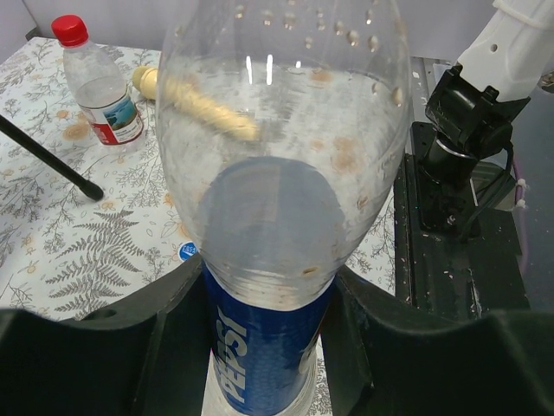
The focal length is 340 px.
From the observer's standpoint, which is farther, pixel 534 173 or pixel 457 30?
pixel 457 30

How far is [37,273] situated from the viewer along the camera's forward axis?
0.371 meters

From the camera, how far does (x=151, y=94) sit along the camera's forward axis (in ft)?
1.744

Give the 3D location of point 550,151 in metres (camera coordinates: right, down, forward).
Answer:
(0.418, -0.089, 0.501)

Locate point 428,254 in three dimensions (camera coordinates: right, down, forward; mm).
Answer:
(185, 50, 395)

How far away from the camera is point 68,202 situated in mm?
429

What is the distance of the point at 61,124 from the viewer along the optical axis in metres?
0.519

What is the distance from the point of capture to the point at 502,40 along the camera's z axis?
0.308 m

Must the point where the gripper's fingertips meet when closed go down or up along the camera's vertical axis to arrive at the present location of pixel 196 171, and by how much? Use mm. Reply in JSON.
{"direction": "up", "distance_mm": 27}

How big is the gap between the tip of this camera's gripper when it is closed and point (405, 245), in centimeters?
30.0

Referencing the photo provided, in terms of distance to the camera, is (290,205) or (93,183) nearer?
(290,205)

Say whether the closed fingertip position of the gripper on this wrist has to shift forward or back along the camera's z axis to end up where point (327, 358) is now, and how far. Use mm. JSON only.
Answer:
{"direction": "back", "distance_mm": 35}

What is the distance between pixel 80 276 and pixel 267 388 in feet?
1.060

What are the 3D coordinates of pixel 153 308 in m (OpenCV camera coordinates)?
(-0.028, 0.023, 0.080)

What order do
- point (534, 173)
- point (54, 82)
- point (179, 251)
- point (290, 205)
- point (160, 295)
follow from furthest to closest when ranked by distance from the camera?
point (54, 82)
point (534, 173)
point (179, 251)
point (160, 295)
point (290, 205)

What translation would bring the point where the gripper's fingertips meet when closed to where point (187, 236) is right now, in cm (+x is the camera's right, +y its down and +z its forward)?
(-9.6, 1.1, 25.2)

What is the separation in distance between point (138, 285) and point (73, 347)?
0.346 metres

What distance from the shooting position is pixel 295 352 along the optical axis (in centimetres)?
10.8

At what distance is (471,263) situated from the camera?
15.25 inches

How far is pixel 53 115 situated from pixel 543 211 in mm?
719

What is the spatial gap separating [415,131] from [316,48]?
0.504 m

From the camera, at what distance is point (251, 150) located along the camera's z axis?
68 mm

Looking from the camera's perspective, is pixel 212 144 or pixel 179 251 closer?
pixel 212 144

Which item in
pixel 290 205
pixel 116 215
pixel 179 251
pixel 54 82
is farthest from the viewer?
pixel 54 82

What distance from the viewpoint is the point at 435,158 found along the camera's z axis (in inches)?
16.96

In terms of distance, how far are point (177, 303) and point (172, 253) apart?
31.7 centimetres
